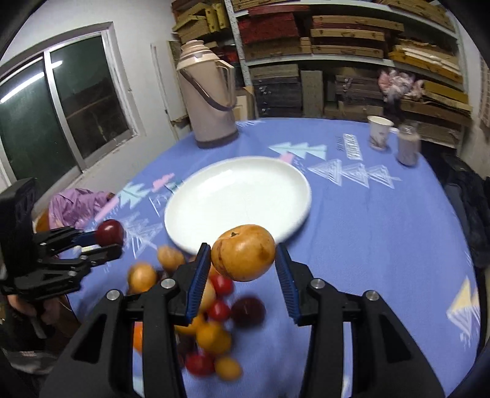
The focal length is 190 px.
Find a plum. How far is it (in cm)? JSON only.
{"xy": [109, 231], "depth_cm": 17.1}
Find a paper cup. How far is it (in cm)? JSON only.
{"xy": [379, 132], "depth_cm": 38.0}
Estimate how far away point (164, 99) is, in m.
1.406
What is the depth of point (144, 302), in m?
0.060
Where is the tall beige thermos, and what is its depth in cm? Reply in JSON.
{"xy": [212, 91], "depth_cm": 50.7}
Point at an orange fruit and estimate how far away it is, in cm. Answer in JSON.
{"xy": [243, 256], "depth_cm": 10.4}
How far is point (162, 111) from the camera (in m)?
1.437
